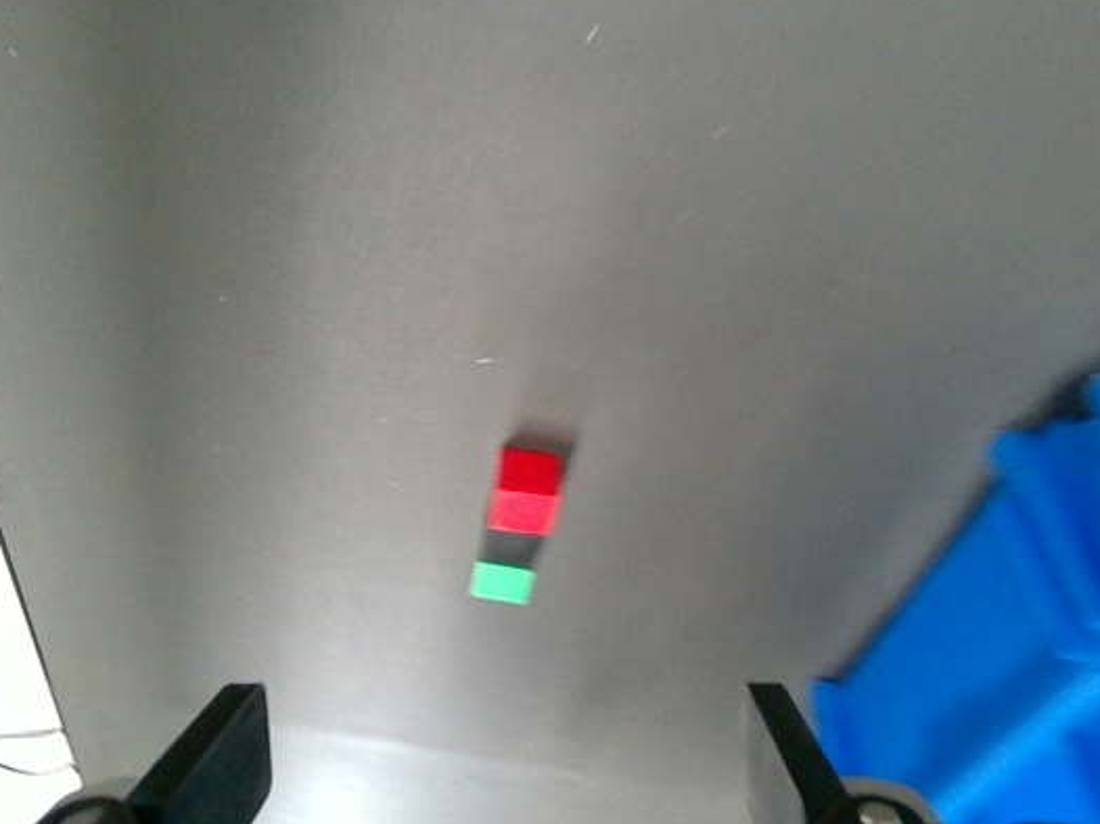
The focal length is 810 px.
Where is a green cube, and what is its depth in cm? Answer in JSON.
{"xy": [502, 582], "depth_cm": 55.1}
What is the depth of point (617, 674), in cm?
63.4
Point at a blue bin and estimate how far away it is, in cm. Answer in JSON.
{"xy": [1032, 687], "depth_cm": 40.2}
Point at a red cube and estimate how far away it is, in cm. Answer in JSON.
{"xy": [525, 498], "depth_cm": 46.0}
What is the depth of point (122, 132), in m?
0.363
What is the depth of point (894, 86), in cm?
33.5
